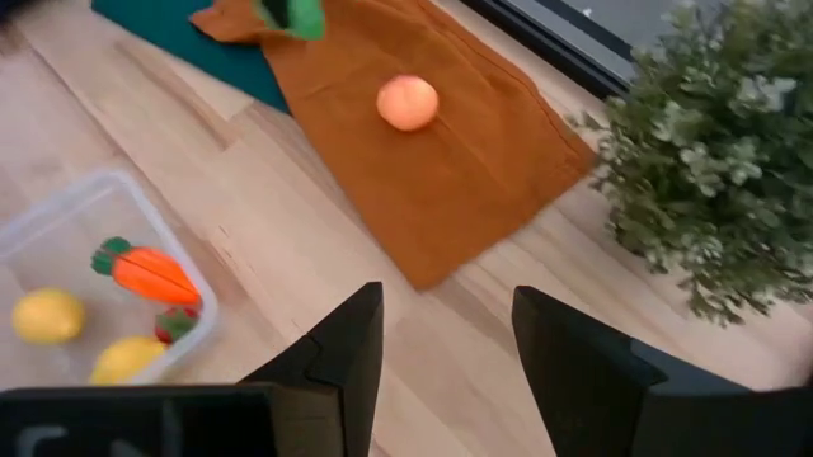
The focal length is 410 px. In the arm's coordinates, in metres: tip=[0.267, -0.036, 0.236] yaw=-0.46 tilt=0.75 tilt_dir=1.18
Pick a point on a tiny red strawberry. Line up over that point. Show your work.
Tiny red strawberry: pixel (172, 326)
Going straight down, the gripper lands at: (434, 367)
Gap right in the picture ~ -0.203 m
Gap up in the picture ~ 0.027 m
Picture right, in the arm's axes = (cos(yaw), sin(yaw)) = (cos(-0.46), sin(-0.46)) = (0.896, -0.444)
Picture up, in the arm's axes = (-sin(yaw), cos(yaw)) = (0.444, 0.896)
Move = gap right * picture right + gap up * picture up = -0.203 * (0.896, -0.444) + 0.027 * (0.444, 0.896) = (-0.170, 0.114) m
Target = tip + move = (0.267, -0.036) + (-0.170, 0.114) = (0.097, 0.078) m
Distance to move = sqrt((-0.170)**2 + 0.114**2) = 0.205 m
Lined up before moving (within 0.02 m)? 0.205 >= 0.02, so no
